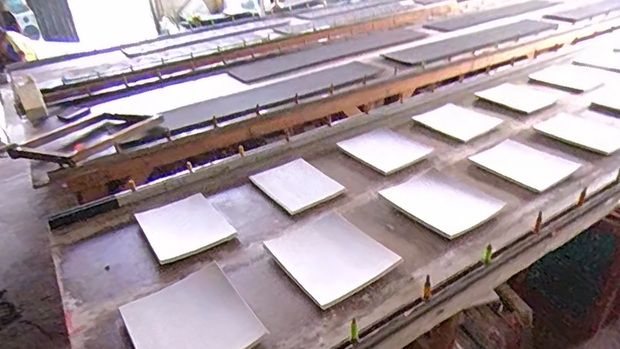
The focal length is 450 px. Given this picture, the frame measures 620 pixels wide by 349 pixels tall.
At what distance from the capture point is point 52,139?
70.57 inches

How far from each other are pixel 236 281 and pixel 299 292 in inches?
6.01

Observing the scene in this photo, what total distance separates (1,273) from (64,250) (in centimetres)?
120.1

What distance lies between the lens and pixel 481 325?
4.419 ft

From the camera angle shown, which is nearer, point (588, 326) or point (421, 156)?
point (421, 156)

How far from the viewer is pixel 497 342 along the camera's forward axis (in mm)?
1375

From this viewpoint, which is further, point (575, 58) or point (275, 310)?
point (575, 58)

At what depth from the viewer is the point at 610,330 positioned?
5.731 ft

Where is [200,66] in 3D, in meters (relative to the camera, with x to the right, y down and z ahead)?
(-0.625, -0.615, 2.540)

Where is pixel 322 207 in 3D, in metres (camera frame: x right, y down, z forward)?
(0.037, 0.093, 1.273)

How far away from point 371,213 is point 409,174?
0.243 meters

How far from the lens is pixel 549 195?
1244mm

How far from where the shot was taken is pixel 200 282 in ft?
3.382

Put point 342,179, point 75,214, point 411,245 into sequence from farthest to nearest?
point 342,179 → point 75,214 → point 411,245

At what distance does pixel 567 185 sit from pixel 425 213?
17.46 inches

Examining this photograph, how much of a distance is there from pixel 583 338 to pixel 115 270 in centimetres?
168.2

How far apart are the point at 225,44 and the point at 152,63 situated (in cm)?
45.1

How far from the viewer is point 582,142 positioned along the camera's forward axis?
1471 mm

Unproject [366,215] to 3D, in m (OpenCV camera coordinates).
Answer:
(0.157, 0.113, 1.234)

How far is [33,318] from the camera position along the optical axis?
6.176 ft

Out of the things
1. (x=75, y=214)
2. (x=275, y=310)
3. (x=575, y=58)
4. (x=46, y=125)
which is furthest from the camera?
(x=575, y=58)

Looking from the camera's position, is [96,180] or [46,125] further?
[46,125]

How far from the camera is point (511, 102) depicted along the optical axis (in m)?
1.805
